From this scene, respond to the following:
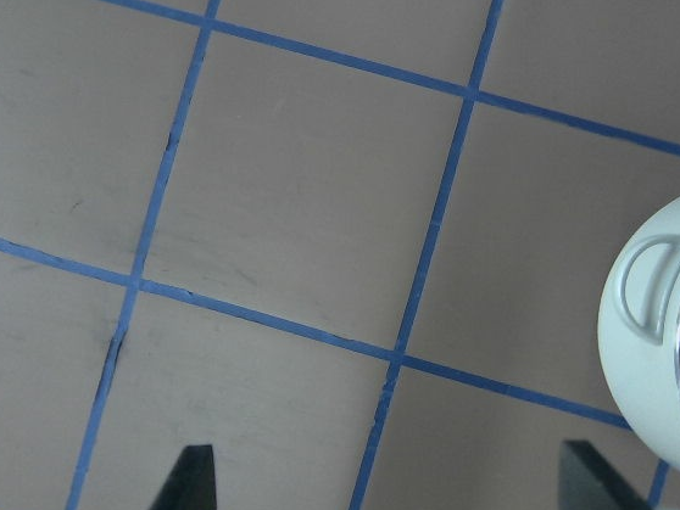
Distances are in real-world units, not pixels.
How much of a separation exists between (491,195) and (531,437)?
206 mm

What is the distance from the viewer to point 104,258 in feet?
1.60

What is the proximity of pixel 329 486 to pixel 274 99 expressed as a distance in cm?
33.3

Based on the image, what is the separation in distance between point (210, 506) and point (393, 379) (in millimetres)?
348

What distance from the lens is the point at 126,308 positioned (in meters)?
0.49

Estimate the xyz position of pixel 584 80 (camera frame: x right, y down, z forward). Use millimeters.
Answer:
(206, -147, 474)

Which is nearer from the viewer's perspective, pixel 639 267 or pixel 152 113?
pixel 639 267

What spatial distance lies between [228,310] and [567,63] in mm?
356

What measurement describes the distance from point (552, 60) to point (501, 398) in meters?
0.29

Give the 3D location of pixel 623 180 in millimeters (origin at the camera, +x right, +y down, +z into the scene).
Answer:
(238, -63, 473)

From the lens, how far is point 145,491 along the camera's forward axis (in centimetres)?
48.4

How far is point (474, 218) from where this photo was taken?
47.7 centimetres

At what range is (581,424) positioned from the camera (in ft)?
1.54

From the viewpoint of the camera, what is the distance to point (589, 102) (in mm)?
474

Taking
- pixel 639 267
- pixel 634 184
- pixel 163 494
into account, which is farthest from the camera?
pixel 634 184

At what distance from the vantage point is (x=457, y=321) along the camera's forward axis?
1.562ft

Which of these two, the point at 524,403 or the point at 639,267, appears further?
the point at 524,403

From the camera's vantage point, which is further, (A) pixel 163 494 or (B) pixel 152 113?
(B) pixel 152 113

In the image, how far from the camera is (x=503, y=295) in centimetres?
47.5

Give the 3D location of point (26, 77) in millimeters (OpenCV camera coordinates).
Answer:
(-275, -156, 491)

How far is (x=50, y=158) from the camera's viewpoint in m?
0.49

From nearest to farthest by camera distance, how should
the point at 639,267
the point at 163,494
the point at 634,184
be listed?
the point at 163,494 → the point at 639,267 → the point at 634,184

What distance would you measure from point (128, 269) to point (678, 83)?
493 mm
